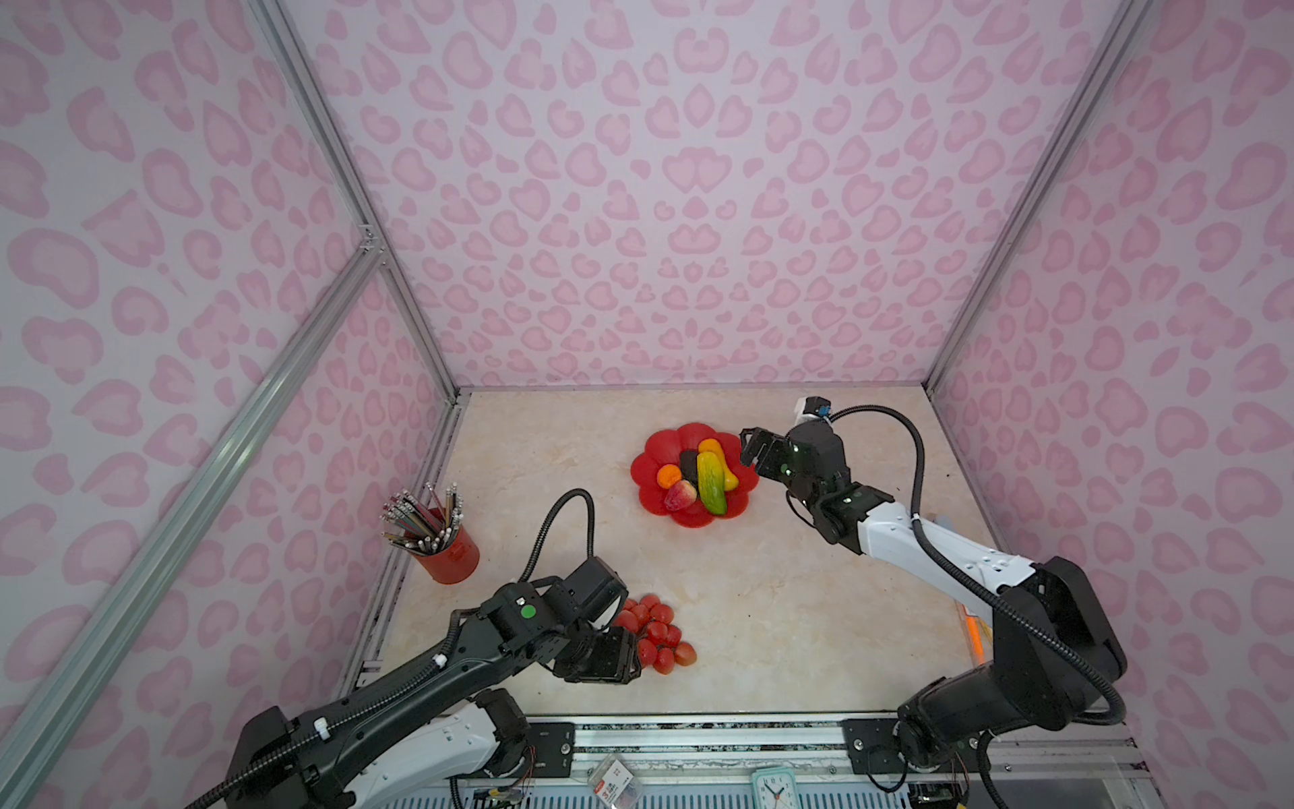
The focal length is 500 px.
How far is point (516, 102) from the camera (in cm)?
81.2
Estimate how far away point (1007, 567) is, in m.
0.484
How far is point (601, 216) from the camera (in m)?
0.954
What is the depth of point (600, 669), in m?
0.652
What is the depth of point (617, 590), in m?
0.620
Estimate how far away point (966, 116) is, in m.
0.829
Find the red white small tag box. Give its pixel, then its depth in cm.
(613, 773), 70.7 cm
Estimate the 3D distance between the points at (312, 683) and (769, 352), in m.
1.074
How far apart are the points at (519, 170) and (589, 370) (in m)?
0.472
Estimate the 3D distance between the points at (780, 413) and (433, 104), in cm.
89.2
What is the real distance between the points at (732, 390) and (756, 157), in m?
0.513
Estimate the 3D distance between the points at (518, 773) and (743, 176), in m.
1.027
